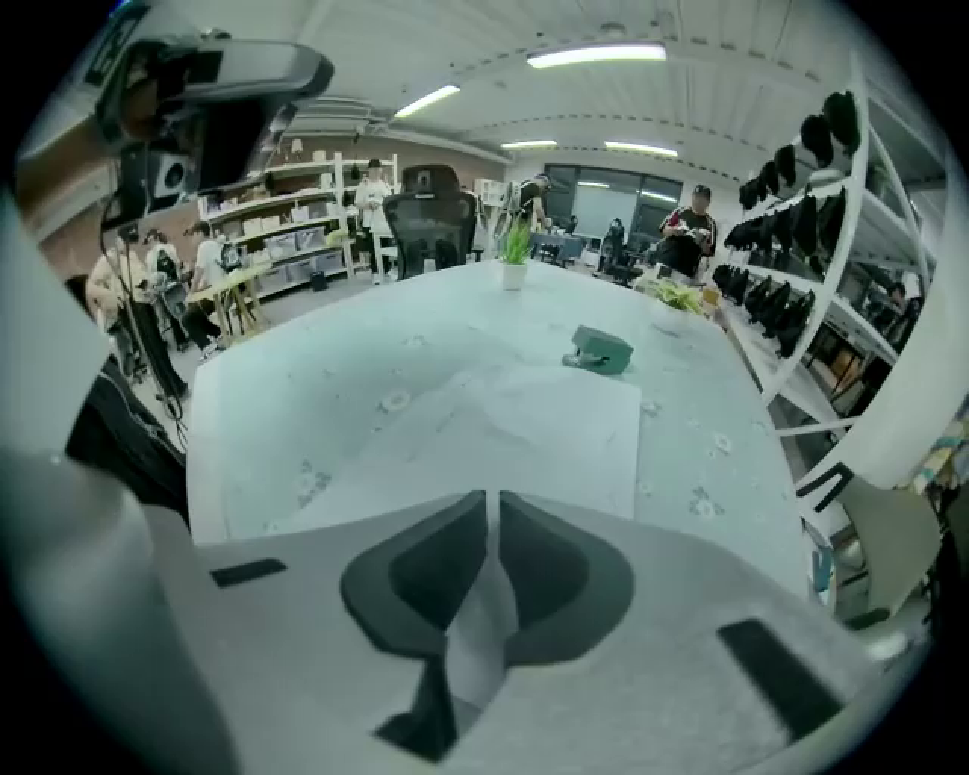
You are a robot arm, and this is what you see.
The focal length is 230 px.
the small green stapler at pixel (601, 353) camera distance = 8 inches
